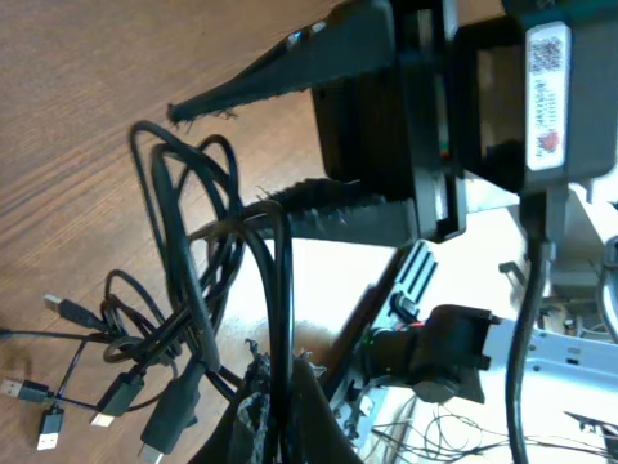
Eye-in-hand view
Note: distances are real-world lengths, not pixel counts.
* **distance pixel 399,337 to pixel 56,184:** 36.4cm
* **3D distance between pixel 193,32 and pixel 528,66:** 43.5cm
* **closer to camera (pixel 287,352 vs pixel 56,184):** pixel 287,352
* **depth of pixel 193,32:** 45.4cm
